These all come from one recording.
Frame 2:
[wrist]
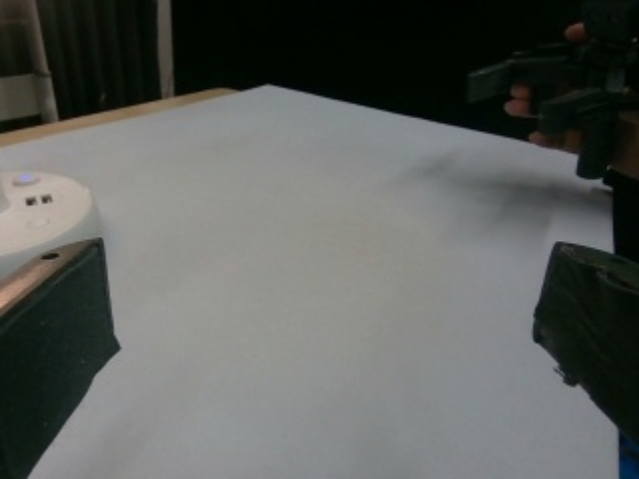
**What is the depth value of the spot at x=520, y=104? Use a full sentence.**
In camera coordinates, the spot at x=520, y=104 has a depth of 39.8cm.

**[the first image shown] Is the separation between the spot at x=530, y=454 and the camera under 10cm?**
no

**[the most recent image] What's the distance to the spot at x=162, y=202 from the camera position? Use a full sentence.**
The estimated depth of the spot at x=162, y=202 from the camera is 32.8cm.

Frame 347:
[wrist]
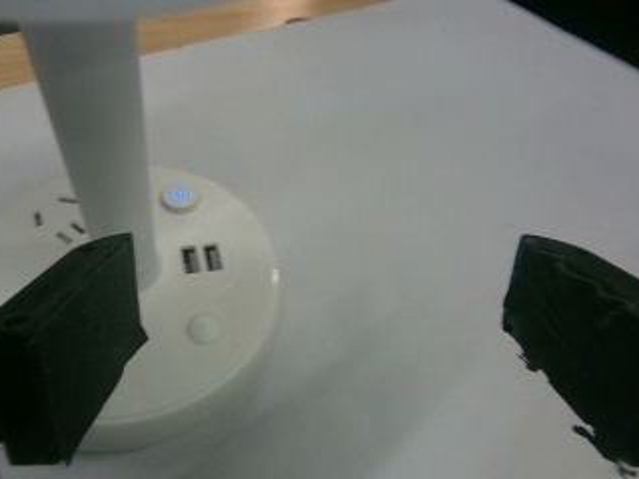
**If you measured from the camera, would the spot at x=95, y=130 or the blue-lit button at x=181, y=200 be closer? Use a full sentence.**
Of the two, the spot at x=95, y=130 and the blue-lit button at x=181, y=200, the one nearest the camera is the spot at x=95, y=130.

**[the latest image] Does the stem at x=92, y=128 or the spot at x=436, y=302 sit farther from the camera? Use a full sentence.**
Comparing the spot at x=436, y=302 and the stem at x=92, y=128, the more distant object is the spot at x=436, y=302.

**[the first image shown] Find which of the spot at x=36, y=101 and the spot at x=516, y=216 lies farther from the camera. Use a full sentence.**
Of the spot at x=36, y=101 and the spot at x=516, y=216, the more remote from the camera is the spot at x=36, y=101.

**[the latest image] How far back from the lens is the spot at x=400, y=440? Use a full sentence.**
From where the picture was taken, the spot at x=400, y=440 is about 17.1cm away.

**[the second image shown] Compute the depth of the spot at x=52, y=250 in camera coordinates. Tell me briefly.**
The spot at x=52, y=250 lies at roughly 15.2cm from the camera.

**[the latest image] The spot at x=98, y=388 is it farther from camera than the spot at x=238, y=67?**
no

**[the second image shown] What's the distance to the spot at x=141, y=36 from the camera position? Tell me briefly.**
The spot at x=141, y=36 is at a depth of 32.4cm.

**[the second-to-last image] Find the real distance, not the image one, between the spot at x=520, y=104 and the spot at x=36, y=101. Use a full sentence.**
The distance separating the spot at x=520, y=104 and the spot at x=36, y=101 is roughly 176.5cm.

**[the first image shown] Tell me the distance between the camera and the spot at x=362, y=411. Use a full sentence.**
Along the camera's viewing axis, the spot at x=362, y=411 is 18.9cm out.

